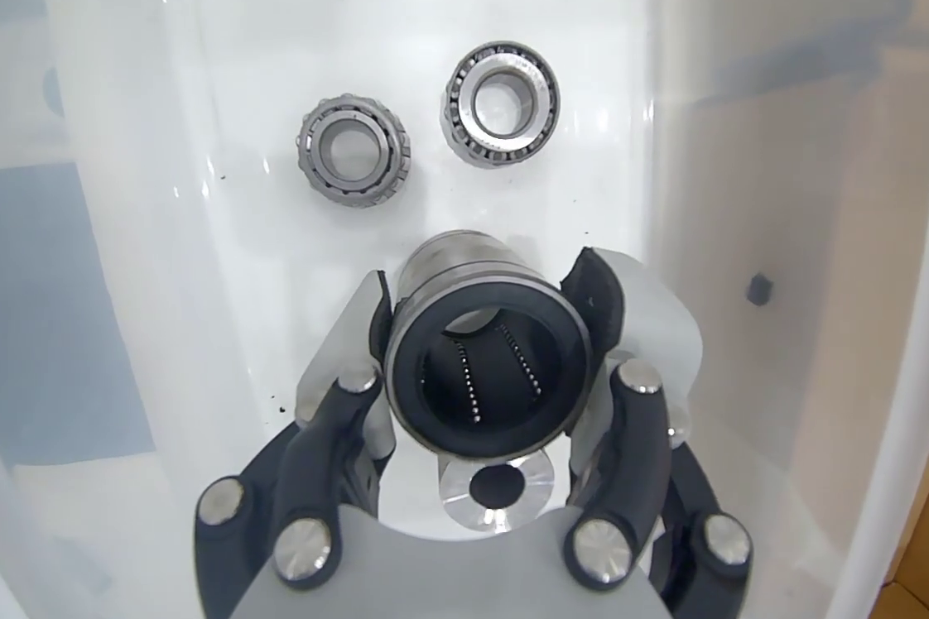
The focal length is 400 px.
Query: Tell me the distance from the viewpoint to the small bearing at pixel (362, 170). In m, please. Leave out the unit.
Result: 0.140
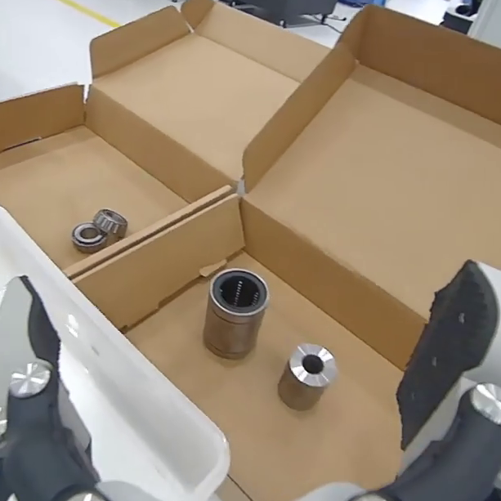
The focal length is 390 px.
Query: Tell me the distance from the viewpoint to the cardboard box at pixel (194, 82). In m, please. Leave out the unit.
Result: 0.564
